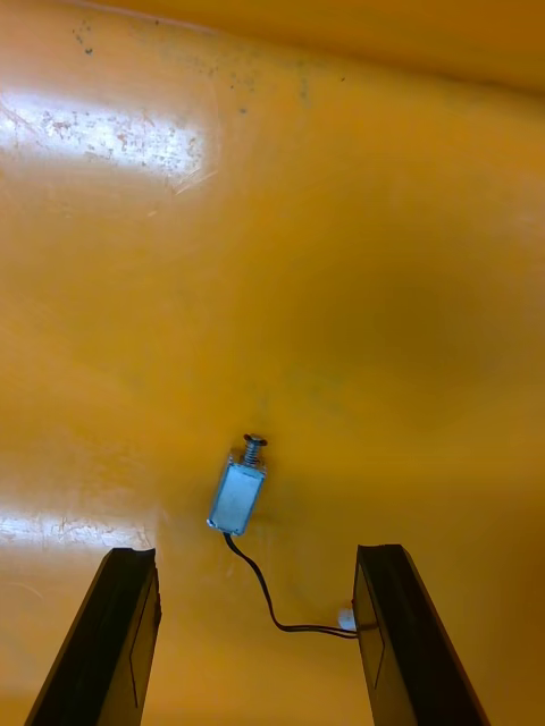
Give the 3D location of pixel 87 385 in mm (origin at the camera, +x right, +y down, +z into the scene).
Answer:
(-49, 9, 126)

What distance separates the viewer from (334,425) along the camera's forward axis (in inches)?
5.12

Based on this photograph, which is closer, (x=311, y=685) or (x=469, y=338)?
(x=469, y=338)

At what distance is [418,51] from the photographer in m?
0.099

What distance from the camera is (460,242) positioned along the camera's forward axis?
0.117m

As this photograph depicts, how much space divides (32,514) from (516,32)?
6.92 inches

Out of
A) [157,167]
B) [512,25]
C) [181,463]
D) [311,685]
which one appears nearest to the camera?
[512,25]

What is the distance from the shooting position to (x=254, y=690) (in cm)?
15.7

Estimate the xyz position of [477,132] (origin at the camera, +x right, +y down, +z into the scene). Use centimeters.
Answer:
(5.4, -5.5, 11.0)

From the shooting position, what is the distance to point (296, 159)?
111mm

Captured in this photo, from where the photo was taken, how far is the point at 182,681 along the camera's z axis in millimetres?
155

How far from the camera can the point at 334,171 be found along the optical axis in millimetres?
112

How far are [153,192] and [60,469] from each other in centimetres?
8.5

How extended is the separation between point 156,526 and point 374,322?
91 millimetres

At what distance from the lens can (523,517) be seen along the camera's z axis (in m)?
0.138

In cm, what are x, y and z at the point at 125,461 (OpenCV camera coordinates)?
(-4.1, 3.2, 13.2)

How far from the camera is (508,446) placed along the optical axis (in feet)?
0.432

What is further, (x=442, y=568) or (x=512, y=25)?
(x=442, y=568)

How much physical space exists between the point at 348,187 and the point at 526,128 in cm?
4.6

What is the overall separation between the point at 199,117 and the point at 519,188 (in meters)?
0.083

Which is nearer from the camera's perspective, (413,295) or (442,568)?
(413,295)

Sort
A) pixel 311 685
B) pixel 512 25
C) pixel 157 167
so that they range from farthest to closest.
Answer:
pixel 311 685 → pixel 157 167 → pixel 512 25

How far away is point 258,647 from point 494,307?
0.134 meters
